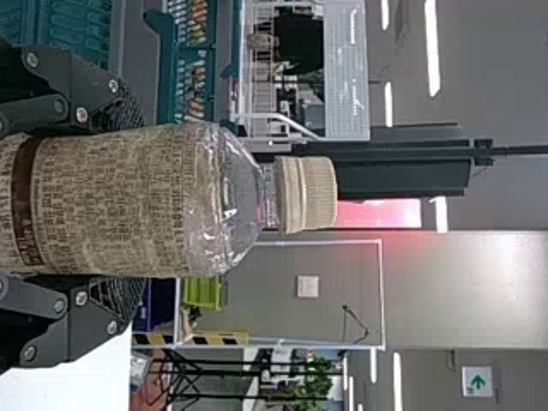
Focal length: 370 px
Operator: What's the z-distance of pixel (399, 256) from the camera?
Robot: Around 2.24 metres.
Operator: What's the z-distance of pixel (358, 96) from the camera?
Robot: Around 1.65 metres.
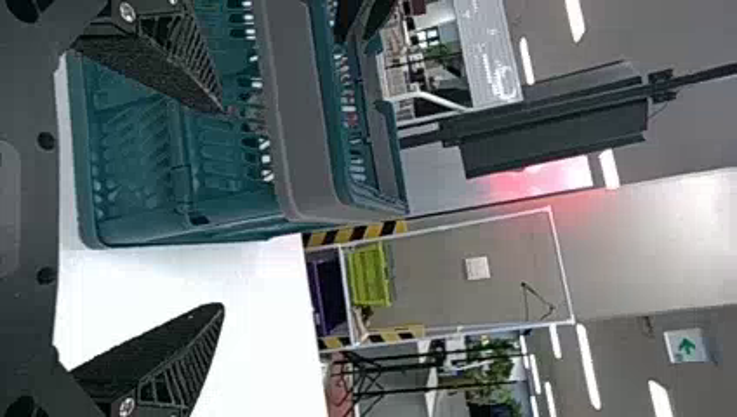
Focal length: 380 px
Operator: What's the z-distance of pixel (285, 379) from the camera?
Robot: Around 0.60 metres.
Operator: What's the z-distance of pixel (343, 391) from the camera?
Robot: Around 2.89 metres.
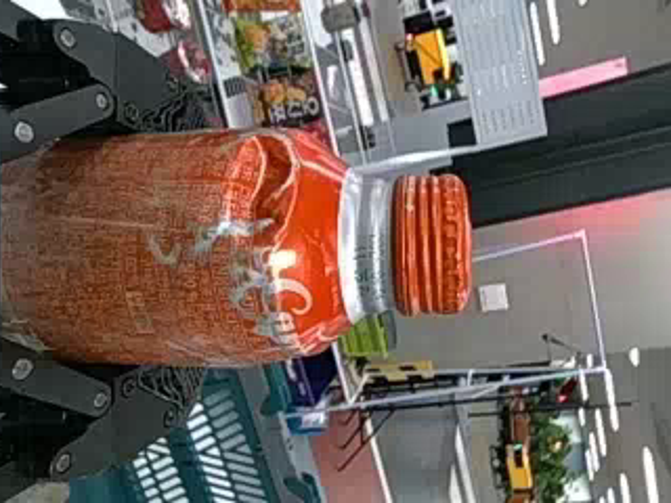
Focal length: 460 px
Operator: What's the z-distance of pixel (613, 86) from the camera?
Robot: Around 1.20 metres.
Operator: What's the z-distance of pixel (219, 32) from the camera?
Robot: Around 1.30 metres.
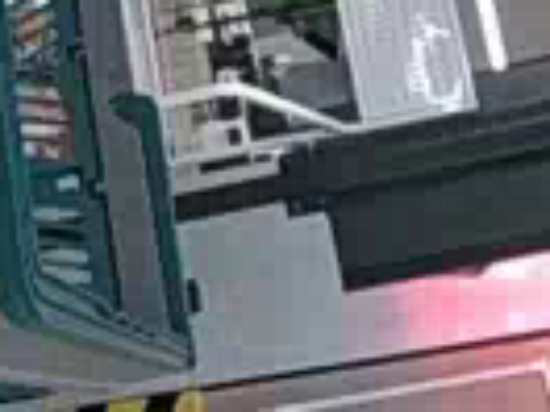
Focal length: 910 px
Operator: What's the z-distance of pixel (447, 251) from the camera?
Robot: Around 1.64 metres.
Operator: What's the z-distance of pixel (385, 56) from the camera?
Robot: Around 1.64 metres.
